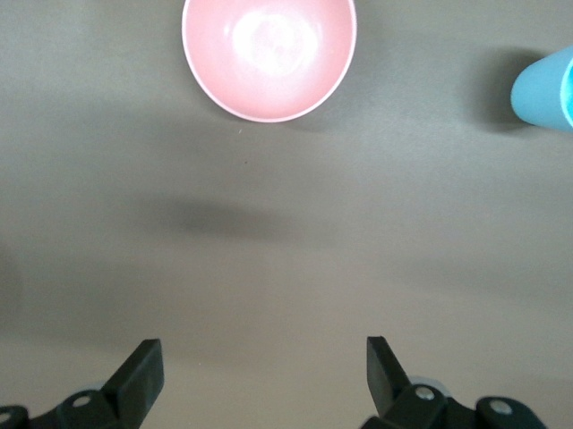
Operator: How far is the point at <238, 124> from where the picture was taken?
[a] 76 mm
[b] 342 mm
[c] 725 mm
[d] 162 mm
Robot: [b]
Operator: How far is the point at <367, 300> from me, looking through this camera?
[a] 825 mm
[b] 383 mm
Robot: [b]
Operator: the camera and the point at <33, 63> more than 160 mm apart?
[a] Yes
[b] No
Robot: [a]
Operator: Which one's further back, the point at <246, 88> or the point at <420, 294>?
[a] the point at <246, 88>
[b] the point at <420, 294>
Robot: [b]
